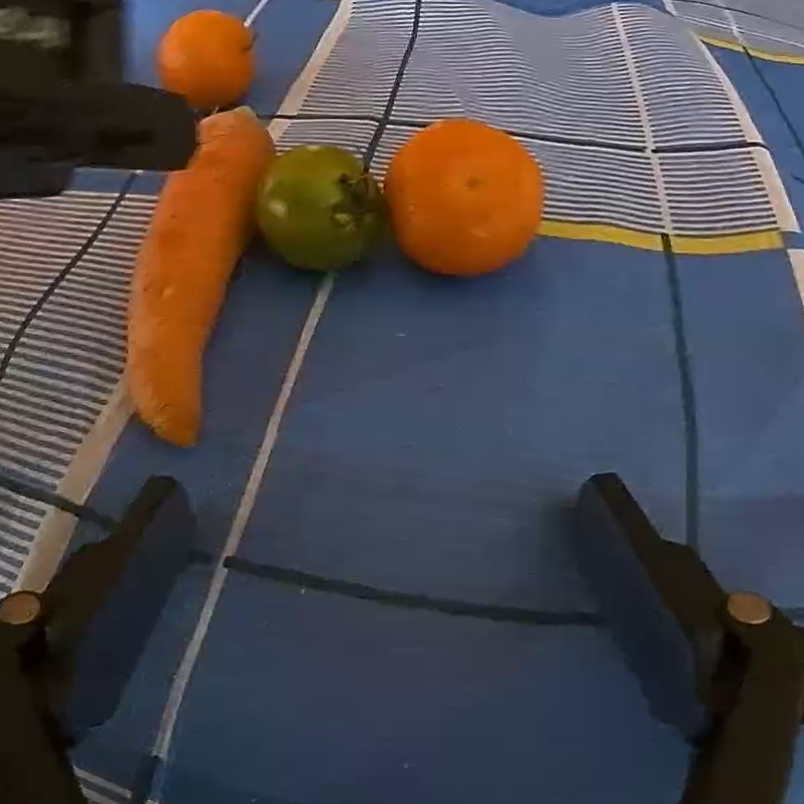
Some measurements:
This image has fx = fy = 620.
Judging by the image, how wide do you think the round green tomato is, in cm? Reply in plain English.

Close to 3.1 centimeters.

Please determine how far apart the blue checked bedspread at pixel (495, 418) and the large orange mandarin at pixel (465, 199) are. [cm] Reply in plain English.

It comes to 5.1 centimeters.

